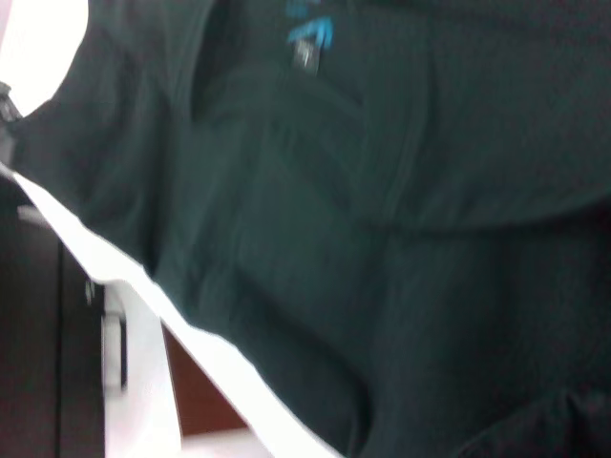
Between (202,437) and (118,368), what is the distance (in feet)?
0.747

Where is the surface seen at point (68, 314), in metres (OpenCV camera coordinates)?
(-0.397, 0.137, 0.955)

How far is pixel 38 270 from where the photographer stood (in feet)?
3.073

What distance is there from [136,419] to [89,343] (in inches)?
6.30

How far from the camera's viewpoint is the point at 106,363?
38.25 inches

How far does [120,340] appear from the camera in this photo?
37.57 inches

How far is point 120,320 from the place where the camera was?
960 mm

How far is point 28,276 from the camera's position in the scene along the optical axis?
921 mm

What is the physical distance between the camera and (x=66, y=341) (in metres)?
0.944

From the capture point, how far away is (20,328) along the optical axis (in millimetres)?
899

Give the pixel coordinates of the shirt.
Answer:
(383, 238)

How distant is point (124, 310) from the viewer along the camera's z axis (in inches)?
37.72

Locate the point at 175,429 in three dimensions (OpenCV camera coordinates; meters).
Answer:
(-0.191, 0.281, 0.820)

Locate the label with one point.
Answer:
(311, 37)
